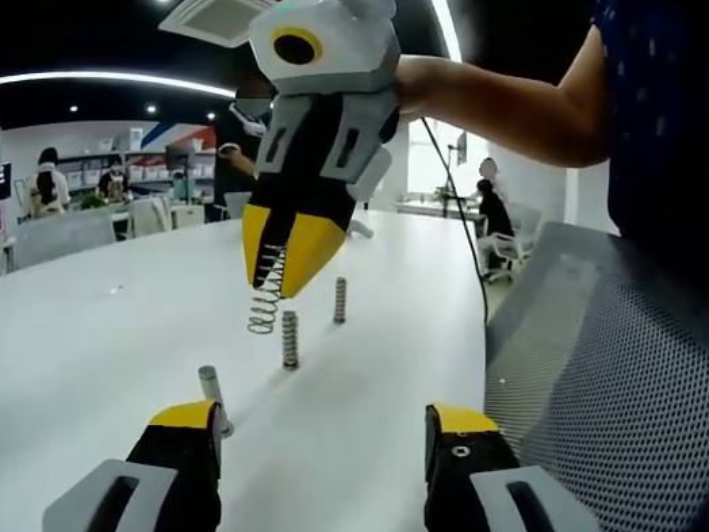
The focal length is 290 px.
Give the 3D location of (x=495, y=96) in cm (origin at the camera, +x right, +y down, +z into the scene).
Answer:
(12.7, -14.9, 19.8)

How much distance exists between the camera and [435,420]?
9.2 cm

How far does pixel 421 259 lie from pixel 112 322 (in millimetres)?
681

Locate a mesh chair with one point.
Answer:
(633, 371)

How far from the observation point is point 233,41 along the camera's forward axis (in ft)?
6.687

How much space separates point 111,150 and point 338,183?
17.414 ft

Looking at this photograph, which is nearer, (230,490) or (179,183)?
(230,490)

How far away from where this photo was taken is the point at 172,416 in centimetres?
8.1

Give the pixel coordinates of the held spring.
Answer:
(265, 293)

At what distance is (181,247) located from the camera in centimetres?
78.1

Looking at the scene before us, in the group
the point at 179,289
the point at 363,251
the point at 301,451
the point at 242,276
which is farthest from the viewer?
the point at 363,251

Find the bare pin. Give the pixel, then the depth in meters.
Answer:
[211,391], 0.149 meters

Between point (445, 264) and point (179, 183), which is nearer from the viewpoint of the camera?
point (445, 264)

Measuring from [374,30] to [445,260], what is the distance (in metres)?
0.666

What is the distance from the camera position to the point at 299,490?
131 mm

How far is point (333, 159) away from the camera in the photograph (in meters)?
0.148

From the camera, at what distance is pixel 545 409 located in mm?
185

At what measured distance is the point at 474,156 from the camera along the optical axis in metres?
3.906

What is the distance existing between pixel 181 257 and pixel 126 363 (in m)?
0.498

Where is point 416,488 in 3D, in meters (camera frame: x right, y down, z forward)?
(0.042, 0.138, 0.137)
